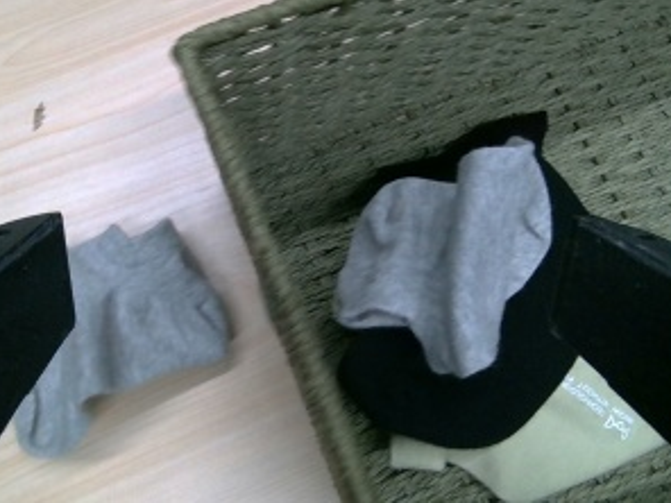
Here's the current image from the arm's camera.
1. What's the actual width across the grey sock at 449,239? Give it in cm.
7.5 centimetres
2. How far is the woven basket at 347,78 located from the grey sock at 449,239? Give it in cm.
7.8 centimetres
